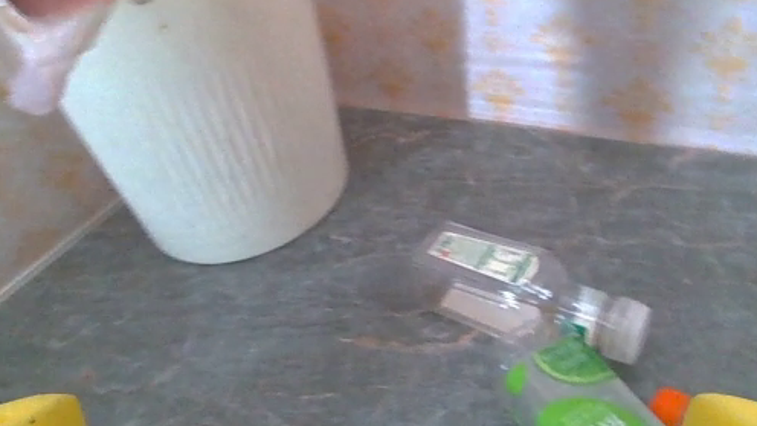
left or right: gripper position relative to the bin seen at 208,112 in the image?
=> right
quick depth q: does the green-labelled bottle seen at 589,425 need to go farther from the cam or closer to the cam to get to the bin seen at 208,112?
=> farther
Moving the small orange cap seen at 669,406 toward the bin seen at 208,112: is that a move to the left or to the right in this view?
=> left
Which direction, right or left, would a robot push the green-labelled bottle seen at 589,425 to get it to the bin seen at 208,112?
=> left
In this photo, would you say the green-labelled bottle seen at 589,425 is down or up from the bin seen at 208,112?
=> down
